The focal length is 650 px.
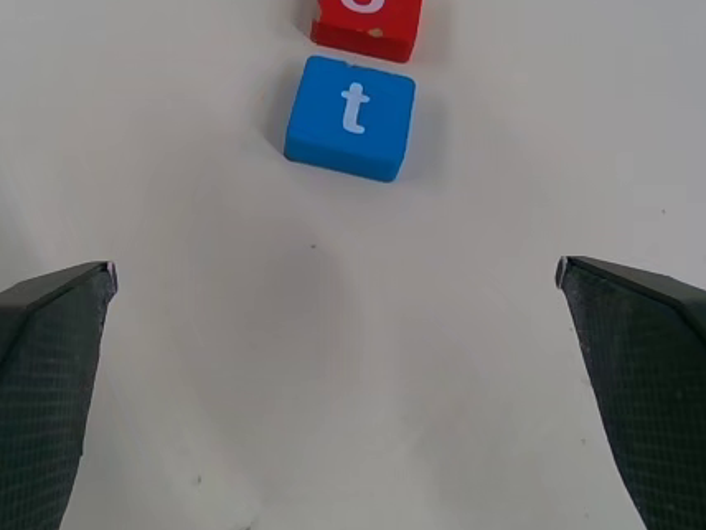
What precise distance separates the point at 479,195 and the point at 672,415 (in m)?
0.105

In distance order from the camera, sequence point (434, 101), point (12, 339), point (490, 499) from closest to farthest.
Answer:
point (12, 339), point (490, 499), point (434, 101)

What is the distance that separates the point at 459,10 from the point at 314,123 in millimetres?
72

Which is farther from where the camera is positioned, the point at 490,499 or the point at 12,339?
the point at 490,499

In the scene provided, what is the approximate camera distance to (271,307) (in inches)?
6.15

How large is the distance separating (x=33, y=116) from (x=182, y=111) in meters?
0.042

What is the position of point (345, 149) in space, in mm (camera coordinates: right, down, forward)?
(-2, -31, 171)

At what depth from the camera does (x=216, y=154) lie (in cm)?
17.4

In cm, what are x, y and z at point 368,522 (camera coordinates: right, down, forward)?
(0.3, 5.3, 13.7)

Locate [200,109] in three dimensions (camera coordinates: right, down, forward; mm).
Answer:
(-43, -44, 181)

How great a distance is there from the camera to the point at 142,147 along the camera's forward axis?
0.173 meters

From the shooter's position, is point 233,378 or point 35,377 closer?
point 35,377

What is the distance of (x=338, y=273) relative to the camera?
0.532 feet

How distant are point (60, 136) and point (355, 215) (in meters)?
0.084

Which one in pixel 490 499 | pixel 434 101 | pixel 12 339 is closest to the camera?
pixel 12 339

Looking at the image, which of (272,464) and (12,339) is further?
(272,464)

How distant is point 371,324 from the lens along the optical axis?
15.7 cm

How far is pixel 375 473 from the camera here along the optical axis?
0.142m

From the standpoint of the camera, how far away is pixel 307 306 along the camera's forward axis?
157 millimetres

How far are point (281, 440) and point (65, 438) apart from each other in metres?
0.067

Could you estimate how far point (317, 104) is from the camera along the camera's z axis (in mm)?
177

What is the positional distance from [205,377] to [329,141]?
0.069 m

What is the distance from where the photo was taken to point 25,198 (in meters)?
0.162
